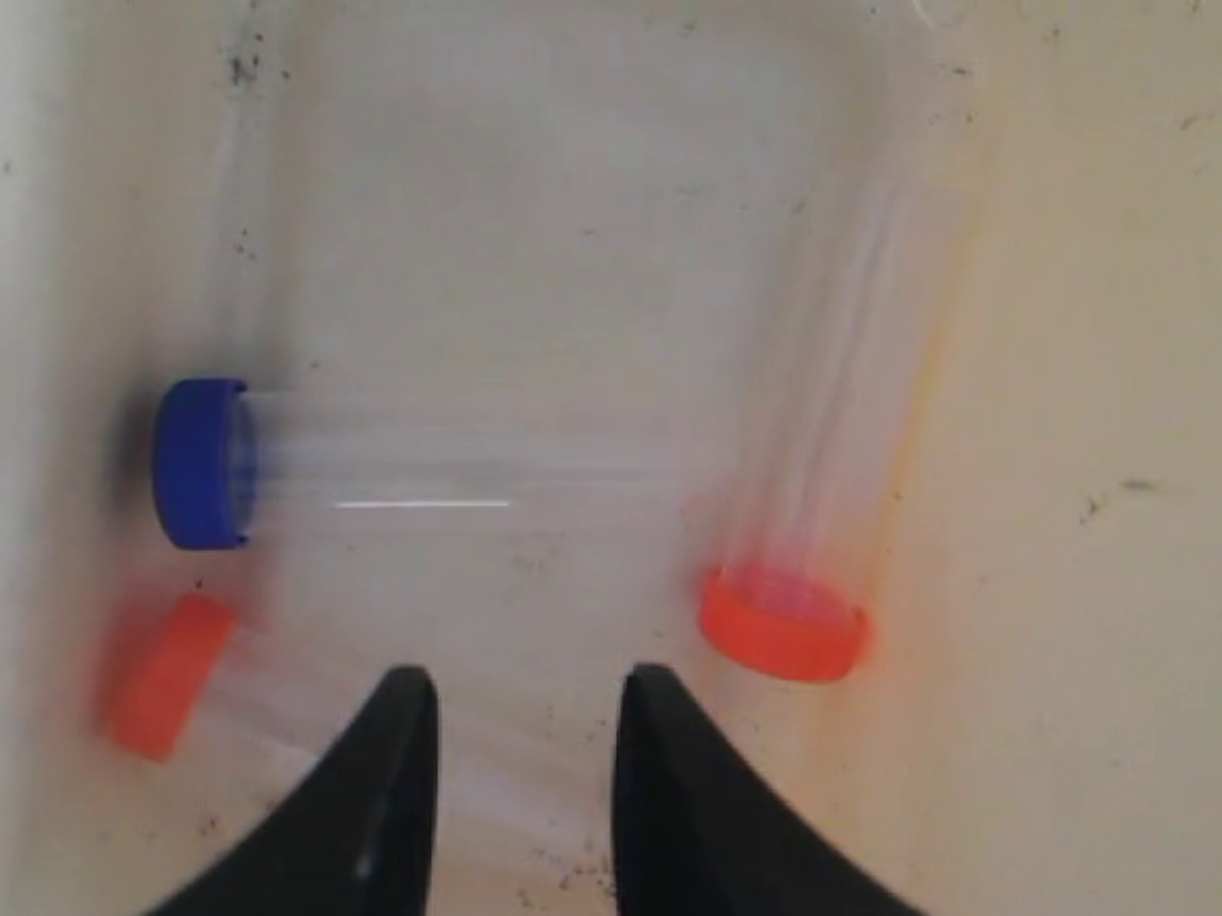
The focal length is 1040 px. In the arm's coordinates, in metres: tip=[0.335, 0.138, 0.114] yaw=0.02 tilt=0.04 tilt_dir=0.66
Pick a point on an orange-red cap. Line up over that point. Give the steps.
Orange-red cap: pixel (151, 706)
Going straight down, the gripper lands at: (512, 447)
Gap right in the image ≈ -0.074 m
Gap up in the image ≈ -0.050 m
Image right, in the arm's axes = (cos(yaw), sin(yaw)) = (cos(0.02), sin(0.02)) = (1.000, 0.020)
Image up, in the arm's axes = (-sin(yaw), cos(yaw)) = (-0.020, 1.000)
Move = gap right × image right + gap up × image up = -0.074 × (1.000, 0.020) + (-0.050) × (-0.020, 1.000) = (-0.073, -0.051) m
Target = tip + move = (0.335, 0.138) + (-0.073, -0.051) = (0.262, 0.087) m
Distance to move = √((-0.073)² + (-0.051)²) = 0.089 m
Lined up already (within 0.02 m)? 0.089 ≥ 0.02, so no
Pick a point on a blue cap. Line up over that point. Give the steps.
Blue cap: pixel (205, 462)
Going straight down, the gripper lands at: (512, 447)
Gap right in the image ≈ -0.059 m
Gap up in the image ≈ 0.005 m
Image right, in the arm's axes = (cos(yaw), sin(yaw)) = (cos(0.02), sin(0.02)) = (1.000, 0.020)
Image up, in the arm's axes = (-sin(yaw), cos(yaw)) = (-0.020, 1.000)
Move = gap right × image right + gap up × image up = -0.059 × (1.000, 0.020) + 0.005 × (-0.020, 1.000) = (-0.059, 0.004) m
Target = tip + move = (0.335, 0.138) + (-0.059, 0.004) = (0.276, 0.142) m
Distance to move = √((-0.059)² + 0.004²) = 0.059 m
Lined up already (within 0.02 m)? 0.059 ≥ 0.02, so no
